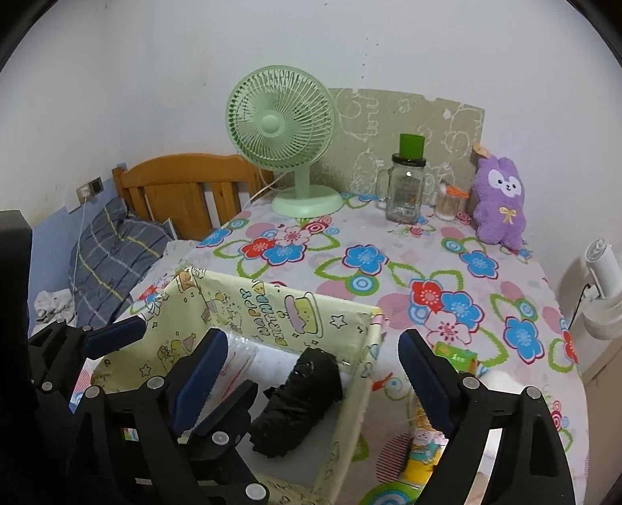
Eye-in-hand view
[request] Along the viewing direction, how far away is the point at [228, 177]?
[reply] 72.3 centimetres
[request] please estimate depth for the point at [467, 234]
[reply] 45.7 centimetres
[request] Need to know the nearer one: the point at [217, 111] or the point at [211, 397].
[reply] The point at [211, 397]
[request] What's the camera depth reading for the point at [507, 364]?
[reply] 20.4 centimetres
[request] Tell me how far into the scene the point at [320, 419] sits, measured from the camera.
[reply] 17.8 centimetres
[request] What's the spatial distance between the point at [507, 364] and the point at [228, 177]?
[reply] 81.0 centimetres
